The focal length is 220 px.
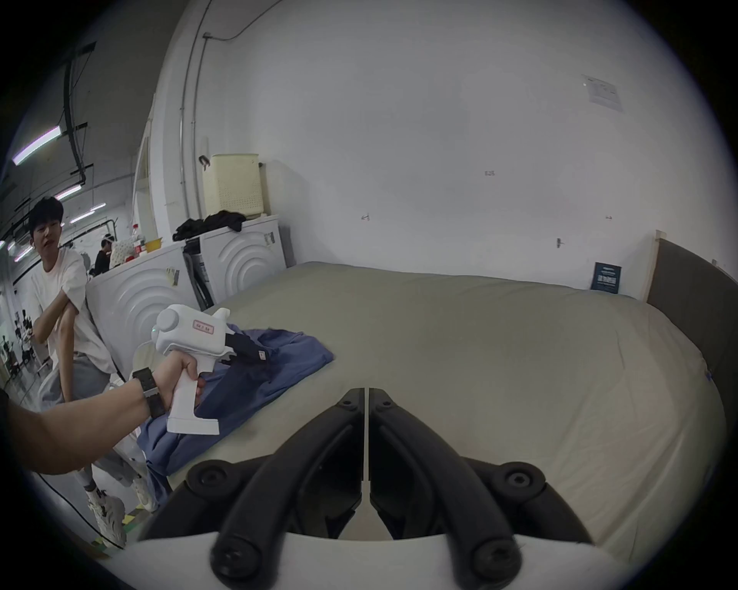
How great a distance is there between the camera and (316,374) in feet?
1.48

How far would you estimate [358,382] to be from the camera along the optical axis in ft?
1.38

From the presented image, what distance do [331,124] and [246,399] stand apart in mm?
1349

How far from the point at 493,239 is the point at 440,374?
2.451ft

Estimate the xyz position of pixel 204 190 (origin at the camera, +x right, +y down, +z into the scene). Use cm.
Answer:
(-115.6, -73.8, 112.8)

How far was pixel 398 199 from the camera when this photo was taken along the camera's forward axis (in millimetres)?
1020

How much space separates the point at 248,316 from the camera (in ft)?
2.42

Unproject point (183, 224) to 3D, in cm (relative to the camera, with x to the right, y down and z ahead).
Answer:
(-118.4, -45.4, 101.7)

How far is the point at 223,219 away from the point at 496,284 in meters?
1.42

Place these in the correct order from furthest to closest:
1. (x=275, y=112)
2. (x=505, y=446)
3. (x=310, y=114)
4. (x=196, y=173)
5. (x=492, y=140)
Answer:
(x=196, y=173) → (x=275, y=112) → (x=310, y=114) → (x=492, y=140) → (x=505, y=446)

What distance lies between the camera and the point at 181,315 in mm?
242

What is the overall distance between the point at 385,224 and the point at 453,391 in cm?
92.8

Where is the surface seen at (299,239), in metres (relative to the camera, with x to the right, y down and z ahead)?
(-0.488, -0.391, 1.453)

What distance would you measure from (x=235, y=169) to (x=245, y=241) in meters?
0.55

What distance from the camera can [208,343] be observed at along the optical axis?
26.8 cm

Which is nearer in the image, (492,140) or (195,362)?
(195,362)

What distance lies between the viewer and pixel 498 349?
1.482 ft

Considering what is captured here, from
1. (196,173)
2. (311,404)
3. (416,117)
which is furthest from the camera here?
(196,173)

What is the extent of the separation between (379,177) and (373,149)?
16.0 centimetres

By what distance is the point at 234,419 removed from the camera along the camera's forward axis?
0.32 metres

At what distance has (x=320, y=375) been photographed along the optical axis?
0.45 meters

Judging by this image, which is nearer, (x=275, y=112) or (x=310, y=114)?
(x=310, y=114)
